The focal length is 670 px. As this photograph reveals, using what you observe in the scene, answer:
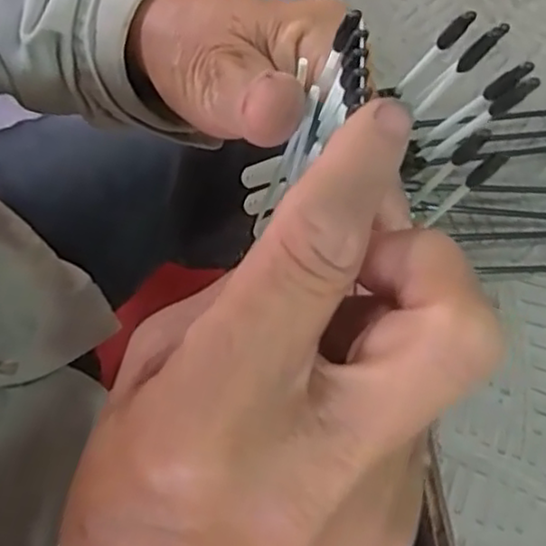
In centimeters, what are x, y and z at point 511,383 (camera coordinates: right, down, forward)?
(9.9, 4.5, 27.3)

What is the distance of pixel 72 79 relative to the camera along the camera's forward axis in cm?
25.8

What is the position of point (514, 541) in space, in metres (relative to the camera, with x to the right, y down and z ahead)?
(0.095, 0.104, 0.264)

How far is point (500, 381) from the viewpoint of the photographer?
0.273 metres

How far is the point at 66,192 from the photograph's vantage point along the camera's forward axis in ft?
1.642

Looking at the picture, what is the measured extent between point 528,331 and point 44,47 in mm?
217

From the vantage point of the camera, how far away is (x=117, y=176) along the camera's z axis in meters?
0.499

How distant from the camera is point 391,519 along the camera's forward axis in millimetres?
139

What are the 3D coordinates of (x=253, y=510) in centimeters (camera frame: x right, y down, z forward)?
(-0.2, 4.0, 12.2)

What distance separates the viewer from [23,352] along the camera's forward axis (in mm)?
414

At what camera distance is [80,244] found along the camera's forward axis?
0.491m

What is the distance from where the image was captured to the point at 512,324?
0.906 feet

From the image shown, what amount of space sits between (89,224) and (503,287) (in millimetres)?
312

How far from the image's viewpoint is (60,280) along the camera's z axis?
17.57 inches
